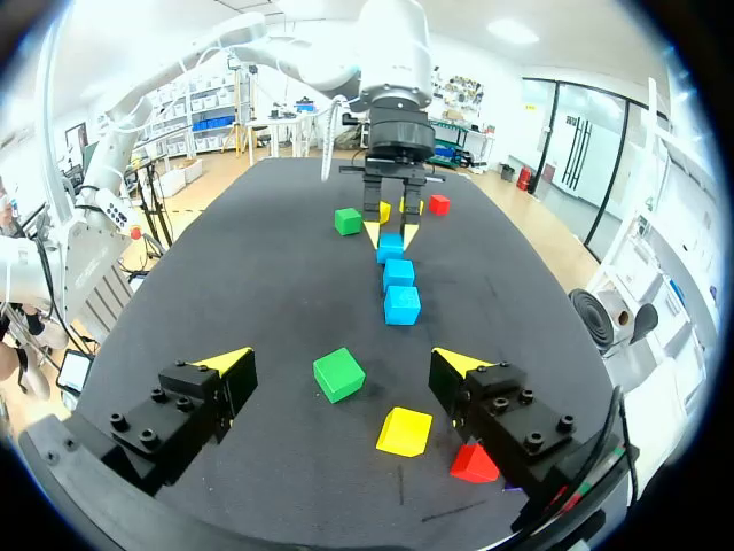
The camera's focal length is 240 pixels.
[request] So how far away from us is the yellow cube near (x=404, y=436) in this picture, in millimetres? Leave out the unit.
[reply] 131
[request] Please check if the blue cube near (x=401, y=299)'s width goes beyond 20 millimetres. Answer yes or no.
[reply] Yes.
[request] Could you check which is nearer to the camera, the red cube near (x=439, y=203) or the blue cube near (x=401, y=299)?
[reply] blue cube
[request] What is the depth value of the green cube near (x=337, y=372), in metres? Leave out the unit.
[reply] 0.170
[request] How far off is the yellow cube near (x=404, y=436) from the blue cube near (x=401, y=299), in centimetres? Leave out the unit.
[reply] 13.5
